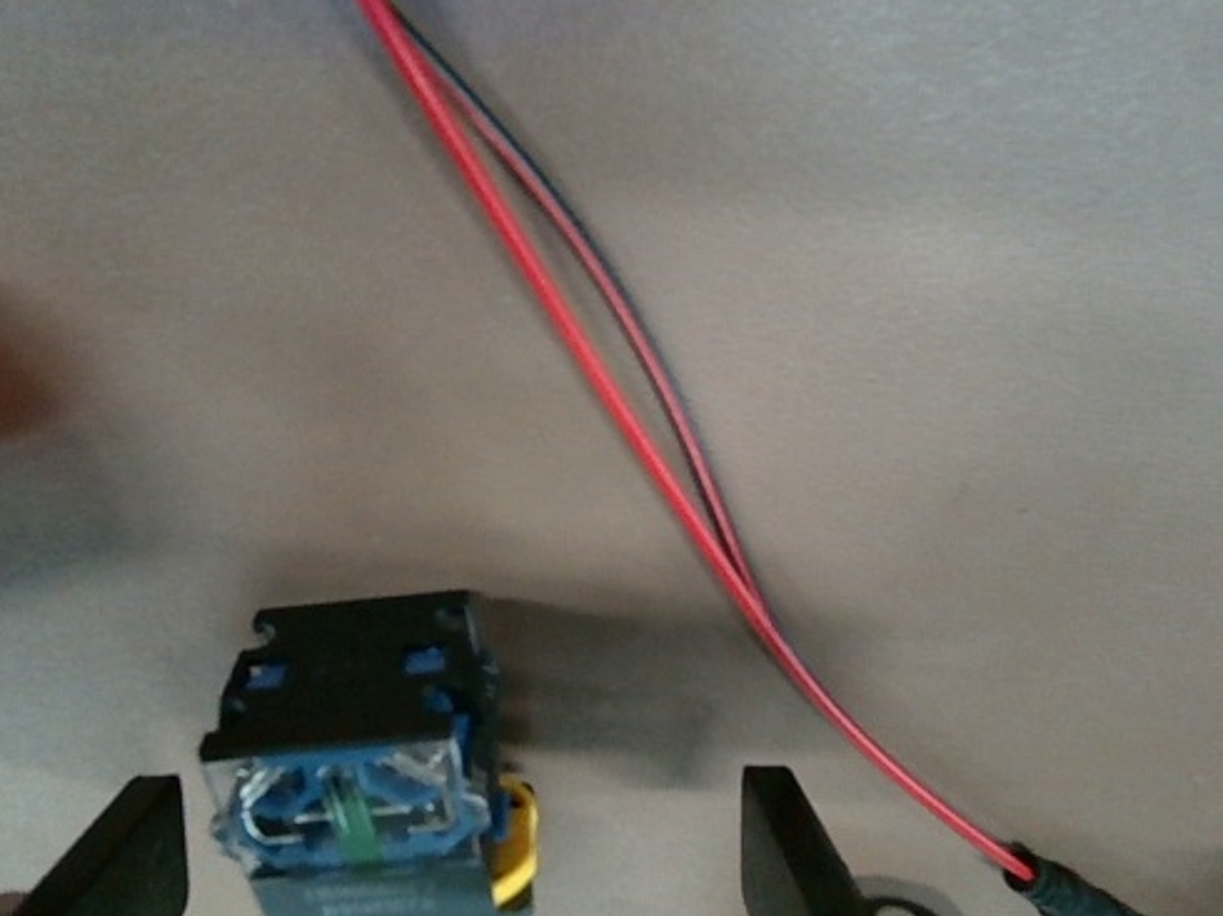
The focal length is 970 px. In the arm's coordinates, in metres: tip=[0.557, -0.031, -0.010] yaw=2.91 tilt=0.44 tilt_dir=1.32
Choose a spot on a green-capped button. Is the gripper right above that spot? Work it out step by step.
Green-capped button: at (353, 777)
Where the gripper would land: (469, 793)
Gap right in the image ~ -0.011 m
Gap up in the image ~ 0.035 m
Image right, in the arm's axes = (cos(yaw), sin(yaw)) = (cos(2.91), sin(2.91)) = (-0.973, 0.230)
Image up, in the arm's axes = (-sin(yaw), cos(yaw)) = (-0.230, -0.973)
Move = gap right * image right + gap up * image up = -0.011 * (-0.973, 0.230) + 0.035 * (-0.230, -0.973) = (0.003, -0.037) m
New position = tip + move = (0.557, -0.031) + (0.003, -0.037) = (0.560, -0.068) m
Length of the move = sqrt(0.003**2 + (-0.037)**2) = 0.037 m
Lined up (within 0.02 m)? 0.037 >= 0.02, so no
